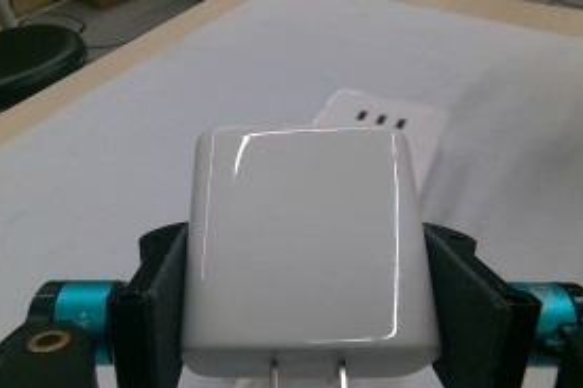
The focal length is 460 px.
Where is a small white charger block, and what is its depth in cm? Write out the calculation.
Pixel: (308, 287)
Opposite edges: (189, 252), (425, 252)
Size in the image = 425 - 189 = 236 px
Real size ≈ 4.9 cm
Distance = focal length · real size / size in the image = 460 · 4.9 / 236 = 9.6 cm
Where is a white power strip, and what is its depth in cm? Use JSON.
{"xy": [355, 109], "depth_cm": 33.6}
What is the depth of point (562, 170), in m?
0.324
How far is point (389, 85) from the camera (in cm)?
41.2
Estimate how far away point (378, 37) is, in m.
0.476
